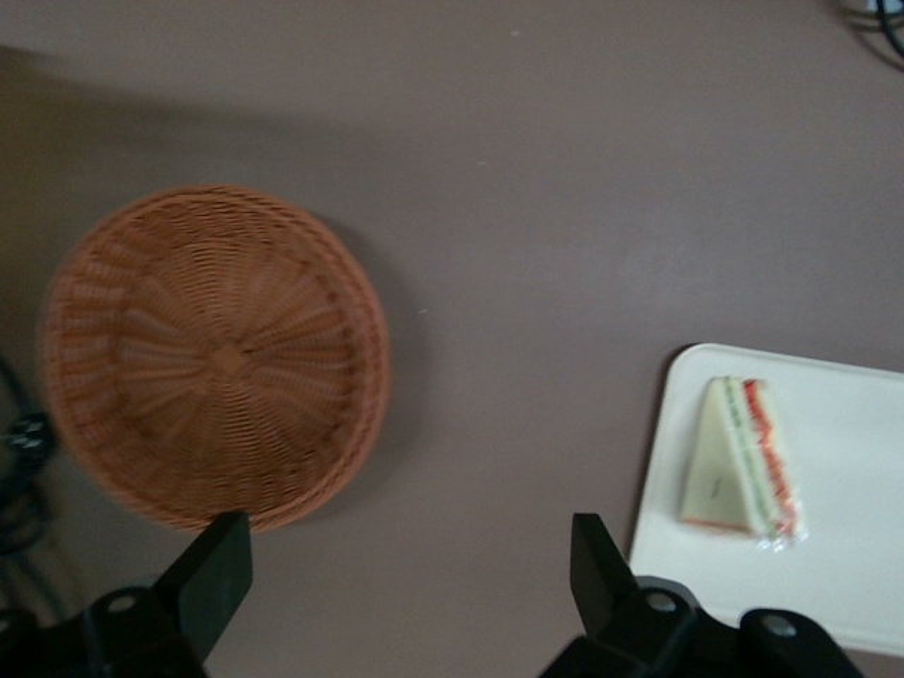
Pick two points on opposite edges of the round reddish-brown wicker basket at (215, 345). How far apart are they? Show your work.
Actual size: about 28.9 cm
Edge pixels: (43, 358), (387, 358)
Size in pixels = 387 - 43 = 344 px
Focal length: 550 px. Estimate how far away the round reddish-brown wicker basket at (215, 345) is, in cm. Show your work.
Depth = focal length * actual size / size in pixels = 550 * 28.9 / 344 = 46.2 cm
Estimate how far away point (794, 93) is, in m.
0.476
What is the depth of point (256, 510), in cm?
47.2
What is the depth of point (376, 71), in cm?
47.8
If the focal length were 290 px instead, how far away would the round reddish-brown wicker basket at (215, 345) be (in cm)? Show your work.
Depth = focal length * actual size / size in pixels = 290 * 28.9 / 344 = 24.4 cm
